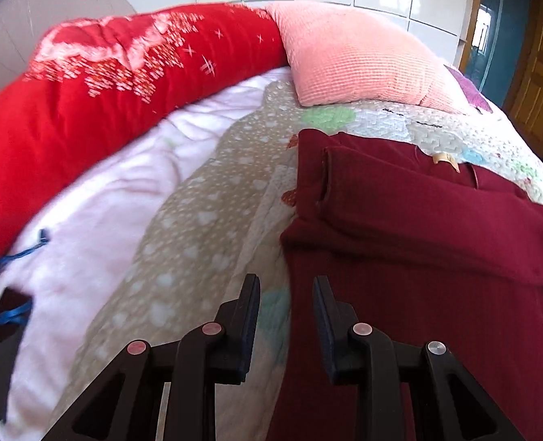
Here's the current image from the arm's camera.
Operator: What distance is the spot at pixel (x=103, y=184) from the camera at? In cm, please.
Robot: Approximately 27.3 cm.
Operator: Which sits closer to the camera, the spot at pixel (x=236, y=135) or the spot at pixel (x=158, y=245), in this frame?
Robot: The spot at pixel (x=158, y=245).
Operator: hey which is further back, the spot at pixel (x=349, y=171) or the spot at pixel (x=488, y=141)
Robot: The spot at pixel (x=488, y=141).
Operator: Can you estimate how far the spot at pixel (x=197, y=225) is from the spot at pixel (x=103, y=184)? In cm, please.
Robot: Approximately 17.4 cm.
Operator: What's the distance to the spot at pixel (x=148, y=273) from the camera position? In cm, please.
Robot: Approximately 18.1 cm.
